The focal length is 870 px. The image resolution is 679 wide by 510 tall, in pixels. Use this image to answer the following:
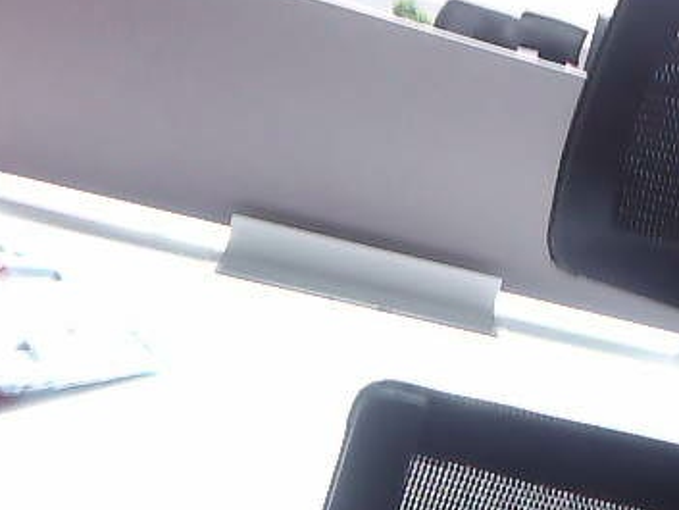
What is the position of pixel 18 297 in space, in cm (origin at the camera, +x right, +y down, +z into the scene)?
(-28.1, 3.9, 82.6)

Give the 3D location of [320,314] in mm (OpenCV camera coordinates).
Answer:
(-23, 71, 1049)

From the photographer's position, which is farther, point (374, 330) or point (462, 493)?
point (374, 330)

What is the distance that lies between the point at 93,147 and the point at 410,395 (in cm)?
89.1

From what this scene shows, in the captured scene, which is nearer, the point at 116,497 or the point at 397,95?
the point at 116,497

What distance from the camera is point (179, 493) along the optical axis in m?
0.66

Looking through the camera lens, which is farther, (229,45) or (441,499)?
(229,45)

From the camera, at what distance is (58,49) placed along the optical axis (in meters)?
1.16

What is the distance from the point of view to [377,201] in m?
1.18

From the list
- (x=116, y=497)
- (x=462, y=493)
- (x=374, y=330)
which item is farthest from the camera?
(x=374, y=330)

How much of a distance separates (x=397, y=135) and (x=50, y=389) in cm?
56.6

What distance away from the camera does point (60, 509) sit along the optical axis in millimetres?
616

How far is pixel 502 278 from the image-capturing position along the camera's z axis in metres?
1.21

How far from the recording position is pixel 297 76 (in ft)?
3.72

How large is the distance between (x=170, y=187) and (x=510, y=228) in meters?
0.46

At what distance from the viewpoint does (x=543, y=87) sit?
1.11m

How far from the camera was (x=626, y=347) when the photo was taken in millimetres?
1202

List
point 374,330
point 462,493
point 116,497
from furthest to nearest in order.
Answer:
point 374,330, point 116,497, point 462,493

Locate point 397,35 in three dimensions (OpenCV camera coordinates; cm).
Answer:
(7.3, -27.2, 110.3)

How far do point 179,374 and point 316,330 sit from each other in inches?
8.15

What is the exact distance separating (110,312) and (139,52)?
41.2cm

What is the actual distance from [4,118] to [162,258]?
11.21 inches

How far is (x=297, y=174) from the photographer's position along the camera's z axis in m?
1.18
